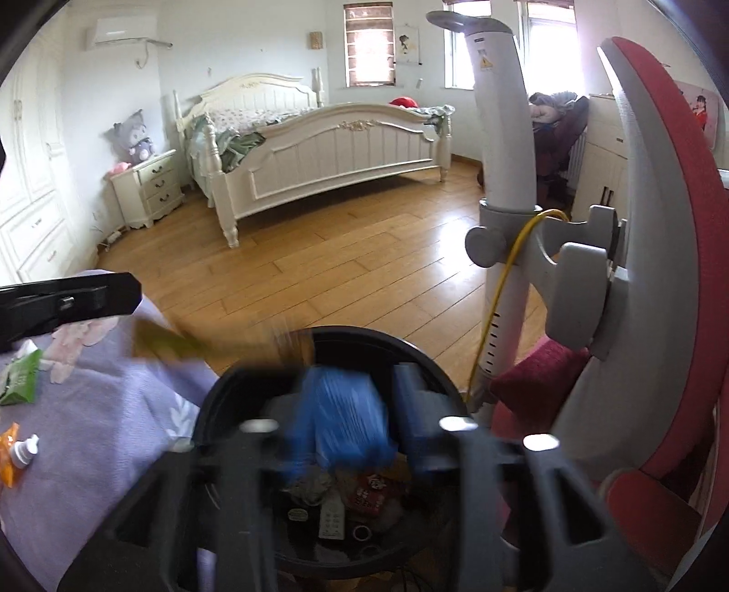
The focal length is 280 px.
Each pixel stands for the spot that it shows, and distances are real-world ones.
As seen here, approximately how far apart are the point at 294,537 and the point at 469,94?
143.22 inches

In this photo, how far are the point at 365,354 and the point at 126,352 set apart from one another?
259 mm

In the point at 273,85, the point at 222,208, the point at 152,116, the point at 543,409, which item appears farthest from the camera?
the point at 273,85

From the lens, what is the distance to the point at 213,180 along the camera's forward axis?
1.194m

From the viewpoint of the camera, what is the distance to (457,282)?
1.128 m

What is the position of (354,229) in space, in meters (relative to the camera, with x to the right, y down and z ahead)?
(-0.014, -0.410, 1.521)

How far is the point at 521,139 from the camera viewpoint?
0.245 metres

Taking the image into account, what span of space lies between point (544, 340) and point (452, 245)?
1069mm

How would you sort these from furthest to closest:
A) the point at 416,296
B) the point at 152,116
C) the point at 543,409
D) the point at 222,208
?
the point at 152,116 > the point at 222,208 > the point at 416,296 > the point at 543,409

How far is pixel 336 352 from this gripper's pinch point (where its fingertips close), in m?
0.217

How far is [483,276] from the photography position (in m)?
1.156

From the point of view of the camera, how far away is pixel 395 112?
160.7 centimetres

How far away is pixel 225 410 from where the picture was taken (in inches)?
10.69

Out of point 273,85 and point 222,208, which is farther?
point 273,85

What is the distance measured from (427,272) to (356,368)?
91.6cm

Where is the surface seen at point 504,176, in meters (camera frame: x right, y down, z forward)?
(0.177, -0.153, 0.279)

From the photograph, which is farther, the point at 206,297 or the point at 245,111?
the point at 245,111

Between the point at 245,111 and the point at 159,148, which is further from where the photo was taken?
the point at 245,111

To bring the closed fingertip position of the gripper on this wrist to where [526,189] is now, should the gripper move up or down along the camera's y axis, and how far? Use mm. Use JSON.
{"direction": "up", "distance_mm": 174}

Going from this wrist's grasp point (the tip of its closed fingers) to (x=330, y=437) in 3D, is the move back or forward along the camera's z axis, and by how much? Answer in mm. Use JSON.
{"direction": "back", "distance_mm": 36}

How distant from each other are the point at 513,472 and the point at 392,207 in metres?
1.818

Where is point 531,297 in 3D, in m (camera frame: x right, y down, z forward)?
(0.748, -0.024, 1.032)

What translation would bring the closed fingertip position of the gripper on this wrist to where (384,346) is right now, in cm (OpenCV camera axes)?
(3.1, 1.3, 19.1)

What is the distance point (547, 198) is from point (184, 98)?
379.1 centimetres

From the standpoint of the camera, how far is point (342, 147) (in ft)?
5.117

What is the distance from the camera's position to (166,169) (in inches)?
78.40

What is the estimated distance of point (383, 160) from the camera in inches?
70.57
